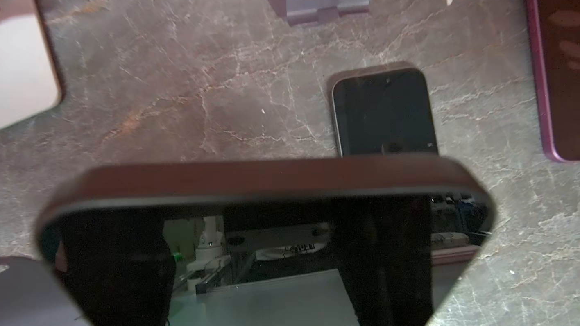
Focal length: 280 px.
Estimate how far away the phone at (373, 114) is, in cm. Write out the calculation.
Actual size ≈ 7.1 cm
Edge pixels: (334, 119), (430, 109)
Size in pixels = √((430 - 334)² + (119 - 109)²) = 97 px
Distance = focal length · actual size / size in pixels = 280 · 7.1 / 97 = 20.5 cm
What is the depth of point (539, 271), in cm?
20.2
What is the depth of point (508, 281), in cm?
20.2
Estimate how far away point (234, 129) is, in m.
0.22
